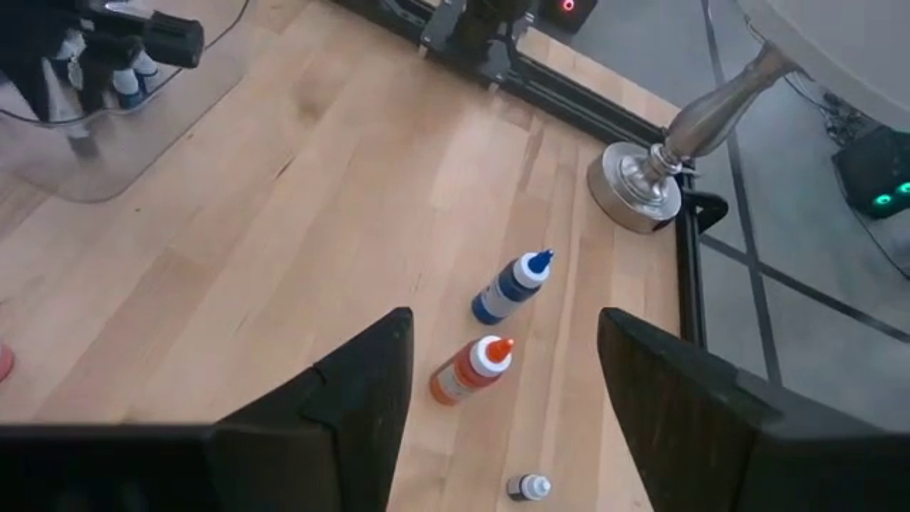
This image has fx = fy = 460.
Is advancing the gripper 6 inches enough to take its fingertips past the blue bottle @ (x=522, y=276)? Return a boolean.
False
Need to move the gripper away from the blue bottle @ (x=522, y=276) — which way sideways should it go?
left
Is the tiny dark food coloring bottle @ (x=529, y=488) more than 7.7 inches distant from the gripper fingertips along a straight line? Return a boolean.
True
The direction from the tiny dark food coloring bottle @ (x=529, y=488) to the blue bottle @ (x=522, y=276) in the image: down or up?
up
